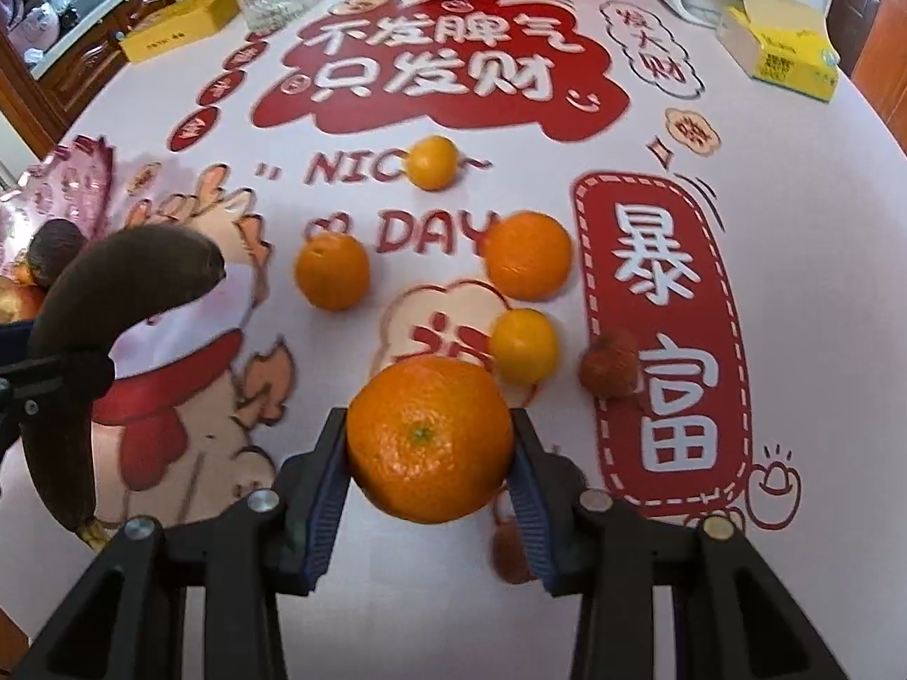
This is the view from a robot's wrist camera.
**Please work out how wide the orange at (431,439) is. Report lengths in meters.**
0.041 m

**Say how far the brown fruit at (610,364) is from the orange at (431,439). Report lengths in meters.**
0.110 m

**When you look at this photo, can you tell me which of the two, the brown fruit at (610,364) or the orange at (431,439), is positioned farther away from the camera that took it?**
the brown fruit

